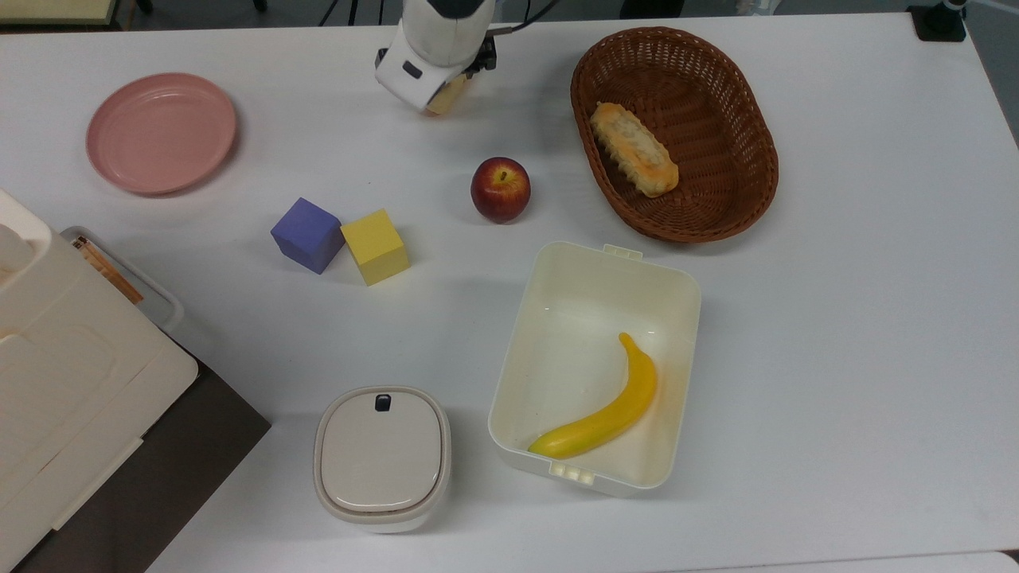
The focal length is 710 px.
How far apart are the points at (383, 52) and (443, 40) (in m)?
0.199
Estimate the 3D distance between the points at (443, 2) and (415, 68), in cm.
14.0
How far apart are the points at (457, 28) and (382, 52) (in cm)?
23.1
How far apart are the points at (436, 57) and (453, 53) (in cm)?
1.9
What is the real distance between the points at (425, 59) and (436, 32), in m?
0.093
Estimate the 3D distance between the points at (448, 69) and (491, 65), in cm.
16.9
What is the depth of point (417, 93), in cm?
76.4
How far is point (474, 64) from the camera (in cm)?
92.0
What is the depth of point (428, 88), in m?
0.763
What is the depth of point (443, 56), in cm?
73.4
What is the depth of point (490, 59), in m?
0.873
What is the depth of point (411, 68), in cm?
75.7
